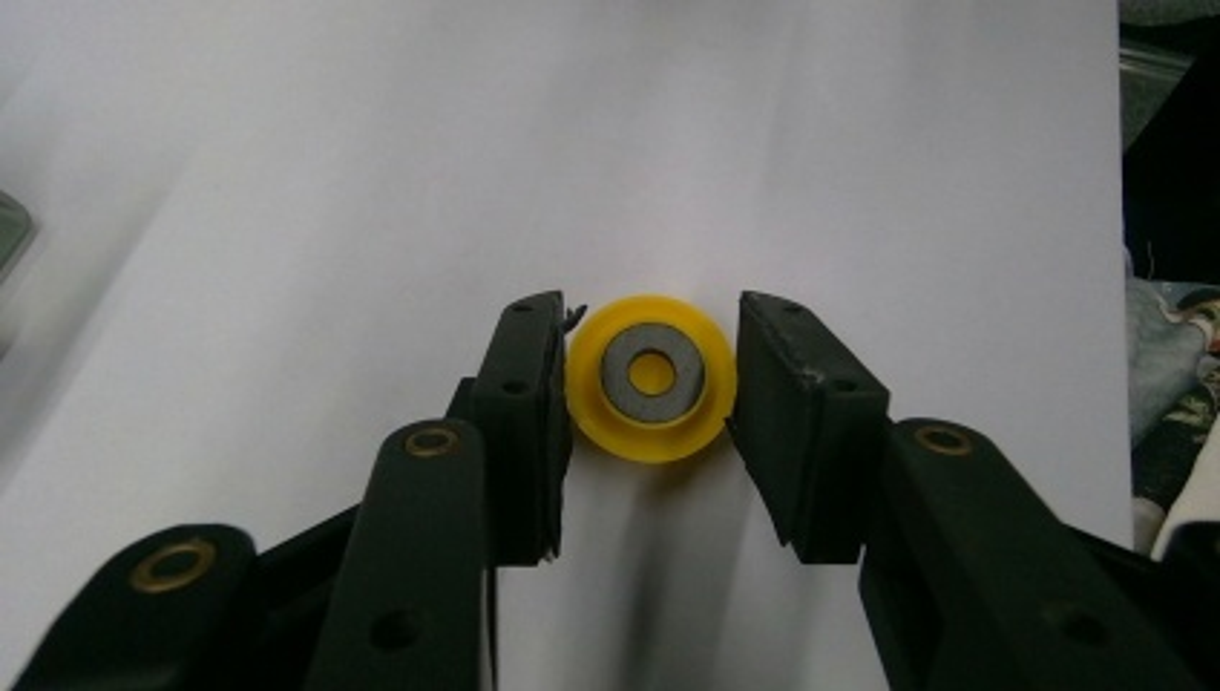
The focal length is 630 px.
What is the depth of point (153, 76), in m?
0.143
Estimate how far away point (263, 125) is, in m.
0.138
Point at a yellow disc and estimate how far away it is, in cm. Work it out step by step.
Pixel: (648, 441)
Opposite edges: (651, 297), (651, 462)
Apparent size = 462 − 297 = 165 px
Physical size ≈ 2.5 cm
Distance from the camera = focal length × physical size / apparent size = 630 × 2.5 / 165 = 9.5 cm
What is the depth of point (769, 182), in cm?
13.3
